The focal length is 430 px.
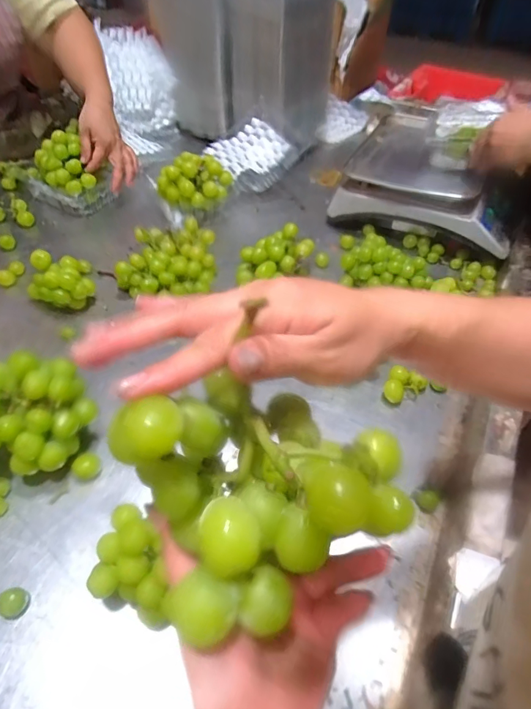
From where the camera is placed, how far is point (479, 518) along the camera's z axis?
40.5cm

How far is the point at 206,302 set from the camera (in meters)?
0.202

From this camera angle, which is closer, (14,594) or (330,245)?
(14,594)

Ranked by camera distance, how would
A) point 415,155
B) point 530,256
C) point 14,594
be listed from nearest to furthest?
point 14,594 → point 530,256 → point 415,155

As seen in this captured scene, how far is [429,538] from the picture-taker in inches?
18.61

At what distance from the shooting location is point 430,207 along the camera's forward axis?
763 mm

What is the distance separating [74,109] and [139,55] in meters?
0.206

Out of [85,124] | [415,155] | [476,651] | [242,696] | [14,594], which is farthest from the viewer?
[415,155]

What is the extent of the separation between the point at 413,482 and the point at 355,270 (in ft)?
1.169

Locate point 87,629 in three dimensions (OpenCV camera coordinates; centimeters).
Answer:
(-16.4, 25.3, 39.9)

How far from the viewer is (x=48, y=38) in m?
0.823

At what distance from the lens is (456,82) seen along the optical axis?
1363 millimetres

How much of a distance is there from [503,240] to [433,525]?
52.9cm

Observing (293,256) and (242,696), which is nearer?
(242,696)

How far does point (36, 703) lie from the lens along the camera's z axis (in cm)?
36.3

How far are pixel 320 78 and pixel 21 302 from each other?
0.774 meters

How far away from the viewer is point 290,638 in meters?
0.217

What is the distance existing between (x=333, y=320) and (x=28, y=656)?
1.362 ft

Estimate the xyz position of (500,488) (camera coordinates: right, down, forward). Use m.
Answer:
(0.225, 0.129, 0.414)

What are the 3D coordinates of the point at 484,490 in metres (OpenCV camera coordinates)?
(0.212, 0.131, 0.418)

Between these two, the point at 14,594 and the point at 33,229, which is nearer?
the point at 14,594

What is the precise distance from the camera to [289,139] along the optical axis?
0.779 m

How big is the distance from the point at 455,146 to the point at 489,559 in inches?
26.20
